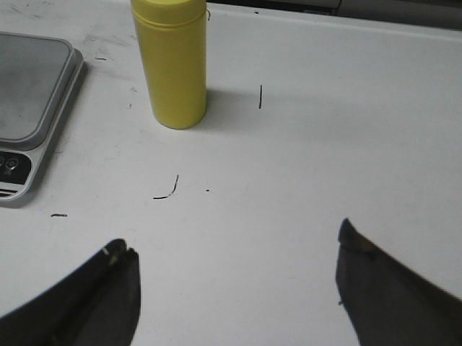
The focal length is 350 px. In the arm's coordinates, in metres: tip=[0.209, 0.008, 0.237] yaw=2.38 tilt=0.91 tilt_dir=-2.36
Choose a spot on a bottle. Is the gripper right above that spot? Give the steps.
Bottle: at (170, 25)
Going straight down, the gripper lands at: (227, 338)
Error right in the image ≈ -0.046 m
Error up in the image ≈ 0.209 m
Image right, in the arm's axes = (cos(yaw), sin(yaw)) = (cos(2.38), sin(2.38)) = (-0.724, 0.690)
Image up, in the arm's axes = (-sin(yaw), cos(yaw)) = (-0.690, -0.724)
Move = error right · image right + error up · image up = -0.046 · (-0.724, 0.690) + 0.209 · (-0.690, -0.724) = (-0.111, -0.183) m
New position = tip + move = (0.209, 0.008) + (-0.111, -0.183) = (0.098, -0.175) m
Distance to move = √((-0.111)² + (-0.183)²) = 0.214 m
Lined up (within 0.02 m)? 0.214 ≥ 0.02, so no
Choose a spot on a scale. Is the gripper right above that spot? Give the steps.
Scale: at (40, 68)
Going straight down, the gripper lands at: (227, 338)
Error right in the image ≈ -0.204 m
Error up in the image ≈ 0.264 m
Image right, in the arm's axes = (cos(yaw), sin(yaw)) = (cos(2.38), sin(2.38)) = (-0.724, 0.690)
Image up, in the arm's axes = (-sin(yaw), cos(yaw)) = (-0.690, -0.724)
Move = error right · image right + error up · image up = -0.204 · (-0.724, 0.690) + 0.264 · (-0.690, -0.724) = (-0.034, -0.332) m
New position = tip + move = (0.209, 0.008) + (-0.034, -0.332) = (0.175, -0.324) m
Distance to move = √((-0.034)² + (-0.332)²) = 0.334 m
Lined up (within 0.02 m)? 0.334 ≥ 0.02, so no
